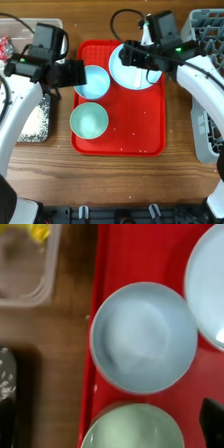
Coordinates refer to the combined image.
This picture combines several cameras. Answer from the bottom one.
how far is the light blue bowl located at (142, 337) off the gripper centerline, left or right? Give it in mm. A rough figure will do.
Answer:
Right by 43 millimeters.
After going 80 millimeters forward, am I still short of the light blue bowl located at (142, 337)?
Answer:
Yes.
